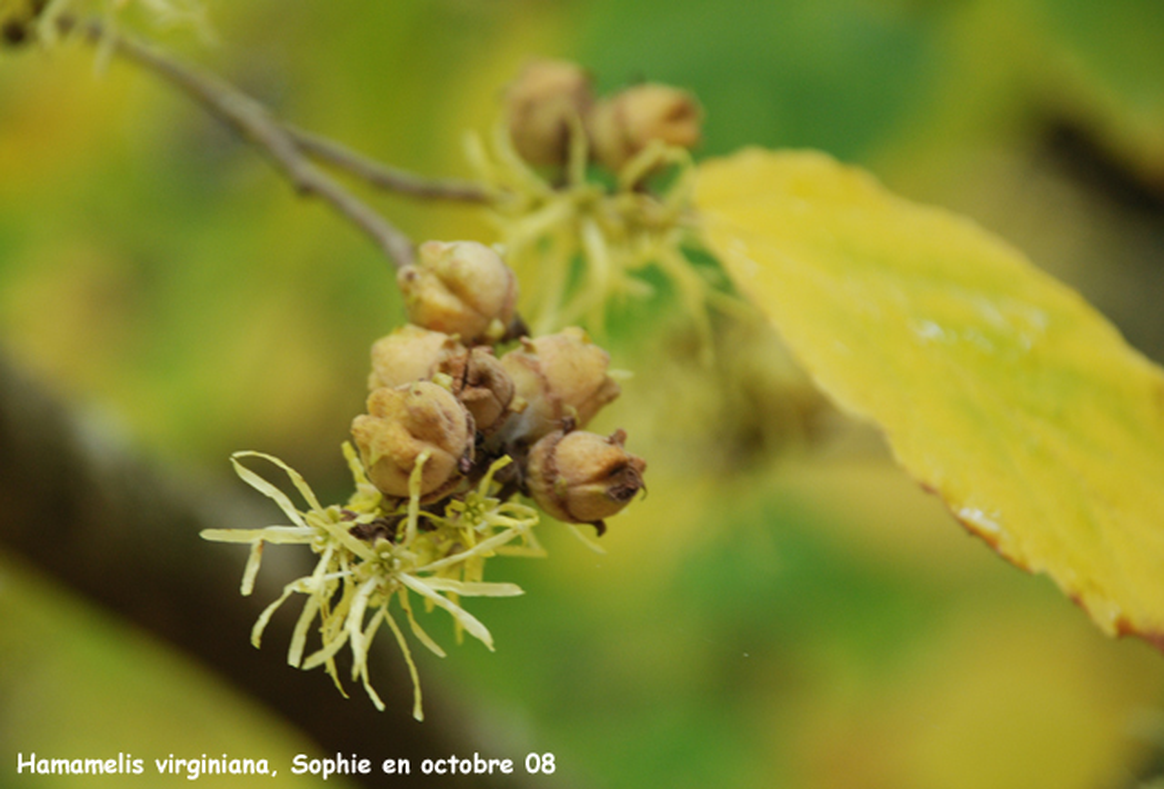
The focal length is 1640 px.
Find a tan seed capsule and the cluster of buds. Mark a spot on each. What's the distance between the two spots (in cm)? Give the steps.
Tan seed capsule: pixel (413, 437), depth ≈ 12.4 cm
Cluster of buds: pixel (490, 395), depth ≈ 13.1 cm
Difference across the image ≈ 0.6 cm
Depth difference = 13.1 - 12.4 = 0.7 cm
Total distance = sqrt(difference across the image^2 + depth difference^2) = sqrt(0.6^2 + 0.7^2) = 0.9 cm
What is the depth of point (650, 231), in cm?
19.0
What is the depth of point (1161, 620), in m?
0.141
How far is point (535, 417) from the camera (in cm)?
13.8
